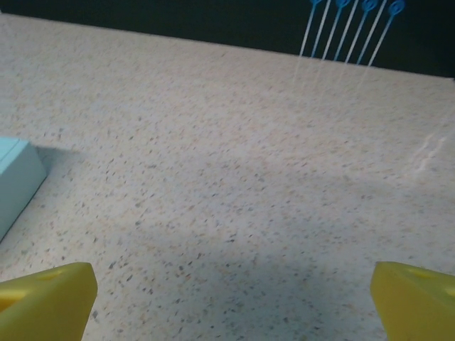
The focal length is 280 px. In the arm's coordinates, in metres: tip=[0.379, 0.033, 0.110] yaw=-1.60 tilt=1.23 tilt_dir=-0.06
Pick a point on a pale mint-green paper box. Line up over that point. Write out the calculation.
Pale mint-green paper box: at (23, 172)
Where the gripper would land: below the image
Offset right in the image ≈ -0.150 m
Offset up in the image ≈ 0.106 m
Image right, in the arm's axes = (cos(yaw), sin(yaw)) = (cos(-1.60), sin(-1.60)) = (-0.029, -1.000)
Image up, in the arm's axes = (-sin(yaw), cos(yaw)) = (1.000, -0.029)
Move = offset right * image right + offset up * image up = -0.150 * (-0.029, -1.000) + 0.106 * (1.000, -0.029) = (0.110, 0.147) m
Goal = tip + move = (0.379, 0.033) + (0.110, 0.147) = (0.489, 0.180) m
Length of the move = sqrt(0.110^2 + 0.147^2) = 0.184 m
Already lined up (within 0.02 m)? 0.184 >= 0.02, so no
